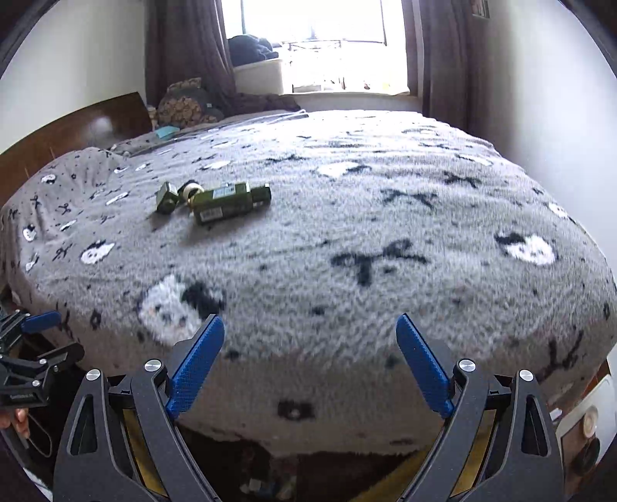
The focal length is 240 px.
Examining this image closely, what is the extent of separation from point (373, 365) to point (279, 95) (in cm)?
182.7

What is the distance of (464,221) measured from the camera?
24.1cm

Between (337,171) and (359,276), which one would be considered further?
(337,171)

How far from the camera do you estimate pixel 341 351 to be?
0.15m

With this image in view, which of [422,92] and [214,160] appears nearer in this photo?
[214,160]

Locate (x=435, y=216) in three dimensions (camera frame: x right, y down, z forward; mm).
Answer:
(153, -44, 252)

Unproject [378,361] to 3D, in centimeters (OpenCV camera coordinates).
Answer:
(4.6, 7.0, 14.0)

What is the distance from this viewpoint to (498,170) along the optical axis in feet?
1.21

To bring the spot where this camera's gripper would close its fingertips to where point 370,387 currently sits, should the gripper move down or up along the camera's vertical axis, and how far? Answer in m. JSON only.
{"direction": "down", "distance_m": 0.051}

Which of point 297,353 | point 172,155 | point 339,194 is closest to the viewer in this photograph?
point 297,353

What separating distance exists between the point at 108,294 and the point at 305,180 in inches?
12.85

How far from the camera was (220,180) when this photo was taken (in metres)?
0.42

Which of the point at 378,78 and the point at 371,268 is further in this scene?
the point at 378,78

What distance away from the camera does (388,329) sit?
0.15 meters

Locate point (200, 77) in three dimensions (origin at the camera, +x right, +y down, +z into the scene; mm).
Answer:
(-827, -1354, 1316)

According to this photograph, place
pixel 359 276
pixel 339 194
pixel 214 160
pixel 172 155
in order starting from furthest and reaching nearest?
pixel 172 155, pixel 214 160, pixel 339 194, pixel 359 276

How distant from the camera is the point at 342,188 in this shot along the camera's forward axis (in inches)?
12.93

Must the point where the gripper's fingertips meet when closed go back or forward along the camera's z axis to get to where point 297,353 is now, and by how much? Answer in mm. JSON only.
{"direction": "forward", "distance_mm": 23}

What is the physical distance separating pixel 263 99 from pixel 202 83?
0.52 m

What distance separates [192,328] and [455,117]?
186.0cm

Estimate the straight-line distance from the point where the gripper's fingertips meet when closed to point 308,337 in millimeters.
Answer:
36

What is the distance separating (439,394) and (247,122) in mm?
1318

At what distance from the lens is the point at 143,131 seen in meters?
1.29

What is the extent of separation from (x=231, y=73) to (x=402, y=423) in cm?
199.8

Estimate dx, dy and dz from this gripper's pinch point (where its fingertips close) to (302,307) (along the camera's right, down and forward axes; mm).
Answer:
(-5, 3, 45)

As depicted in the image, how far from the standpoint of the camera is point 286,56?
1.45 meters

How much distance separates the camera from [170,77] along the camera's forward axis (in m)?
1.28
